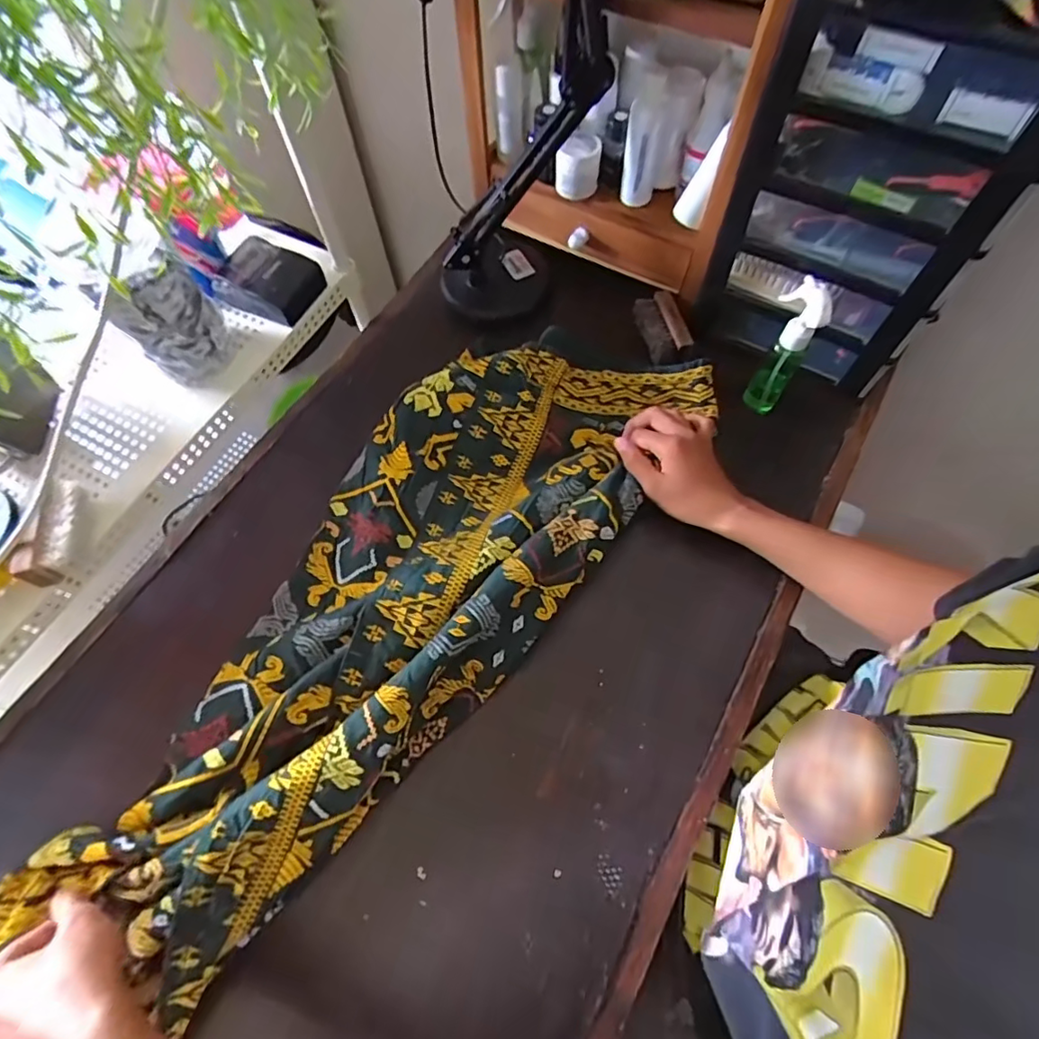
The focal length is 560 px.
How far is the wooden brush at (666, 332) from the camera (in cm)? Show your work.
Edges: (646, 298), (674, 363)
True span across the line of sight ~ 8.6 cm
Apparent span = sqrt((674 - 646)**2 + (363 - 298)**2) = 71 px
Depth = focal length * true span / apparent span = 560 * 8.6 / 71 = 67.8 cm
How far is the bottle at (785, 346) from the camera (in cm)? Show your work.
Edges: (822, 283), (744, 402)
True span across the line of sight ~ 15.0 cm
Apparent span = sqrt((822 - 744)**2 + (402 - 283)**2) = 142 px
Depth = focal length * true span / apparent span = 560 * 15.0 / 142 = 59.2 cm
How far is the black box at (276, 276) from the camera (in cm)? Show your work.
Edges: (225, 262), (316, 299)
True span across the line of sight ~ 11.0 cm
Apparent span = sqrt((316 - 225)**2 + (299 - 262)**2) = 98 px
Depth = focal length * true span / apparent span = 560 * 11.0 / 98 = 62.9 cm
